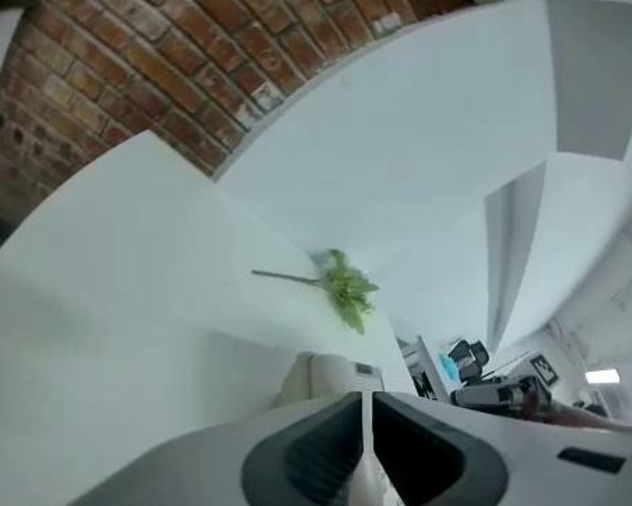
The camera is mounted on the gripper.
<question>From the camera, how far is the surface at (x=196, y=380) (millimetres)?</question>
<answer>About 150 millimetres.</answer>
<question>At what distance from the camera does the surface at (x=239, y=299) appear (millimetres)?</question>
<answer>About 253 millimetres.</answer>
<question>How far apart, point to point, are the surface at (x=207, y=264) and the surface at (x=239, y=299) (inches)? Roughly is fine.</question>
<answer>About 2 inches.</answer>
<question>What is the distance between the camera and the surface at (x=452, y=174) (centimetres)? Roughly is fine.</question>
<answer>About 40 centimetres.</answer>
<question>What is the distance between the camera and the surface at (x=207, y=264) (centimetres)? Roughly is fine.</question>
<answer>About 25 centimetres.</answer>
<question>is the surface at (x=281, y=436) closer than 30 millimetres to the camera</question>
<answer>No.</answer>
